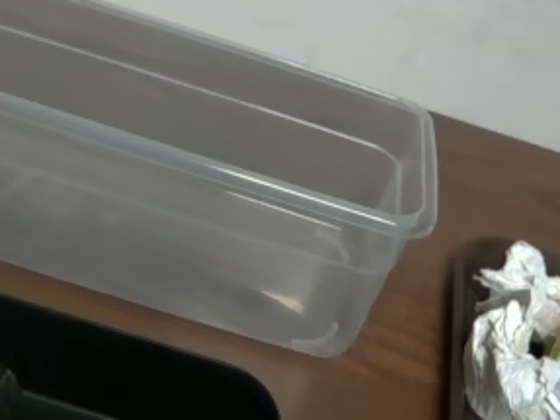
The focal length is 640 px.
Figure out the depth difference between the surface at (455,102) and the closer surface at (278,100)
Give it in centimetres.
22.1 cm
Figure out the depth difference between the surface at (215,69) and the closer surface at (84,204)
Give it in centimetres.
8.0 cm
Figure out the depth difference between the surface at (426,47) and the closer surface at (182,305)
Give it in centimetres.
25.4 cm
If I'm looking through this camera, how far away is the surface at (320,210)? Give it in centimetres.
27.1 cm
how far between the surface at (320,210) and the surface at (278,100)
Give it in centimetres.
13.3 cm
how far away is the surface at (455,102) from the surface at (215,69)
Give it in centimetres.
30.4 cm
